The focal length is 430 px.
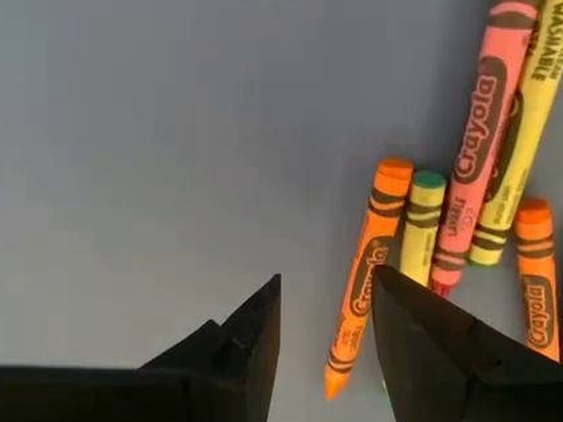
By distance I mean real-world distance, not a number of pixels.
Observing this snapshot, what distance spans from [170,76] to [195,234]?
46mm

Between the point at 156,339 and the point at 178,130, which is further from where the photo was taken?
the point at 156,339

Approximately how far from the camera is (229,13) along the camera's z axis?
0.318 ft

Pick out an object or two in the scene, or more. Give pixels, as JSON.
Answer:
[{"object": "orange crayon", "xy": [362, 287]}]

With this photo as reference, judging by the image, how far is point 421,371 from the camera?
7.5 cm

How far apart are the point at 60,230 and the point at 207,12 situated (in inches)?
3.17

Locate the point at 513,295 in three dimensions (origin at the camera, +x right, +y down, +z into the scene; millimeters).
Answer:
(68, 25, 125)

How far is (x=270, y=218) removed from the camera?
4.79 inches

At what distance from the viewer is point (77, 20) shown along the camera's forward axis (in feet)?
0.33

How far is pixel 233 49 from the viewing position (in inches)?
3.95

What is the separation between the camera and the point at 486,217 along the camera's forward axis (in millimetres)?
110

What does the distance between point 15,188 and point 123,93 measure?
4.9cm

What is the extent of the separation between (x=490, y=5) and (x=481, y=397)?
76 mm

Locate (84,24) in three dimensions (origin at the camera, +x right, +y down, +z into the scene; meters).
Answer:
(-0.047, -0.044, 0.101)

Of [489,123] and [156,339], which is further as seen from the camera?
[156,339]

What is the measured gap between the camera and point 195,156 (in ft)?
0.38

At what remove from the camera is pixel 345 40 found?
9.7cm

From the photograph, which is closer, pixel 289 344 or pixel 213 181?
pixel 213 181
